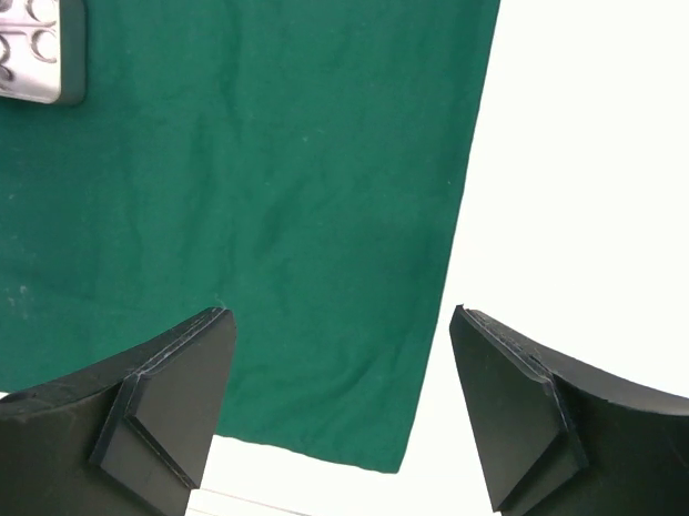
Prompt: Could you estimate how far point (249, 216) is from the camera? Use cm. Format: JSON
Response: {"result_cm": 36}

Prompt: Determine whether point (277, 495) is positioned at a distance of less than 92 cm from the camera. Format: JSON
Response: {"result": true}

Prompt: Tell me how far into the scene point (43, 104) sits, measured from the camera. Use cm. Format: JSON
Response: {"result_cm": 36}

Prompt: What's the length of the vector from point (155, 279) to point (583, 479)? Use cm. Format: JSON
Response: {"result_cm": 38}

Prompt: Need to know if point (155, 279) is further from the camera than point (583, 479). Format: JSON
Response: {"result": true}

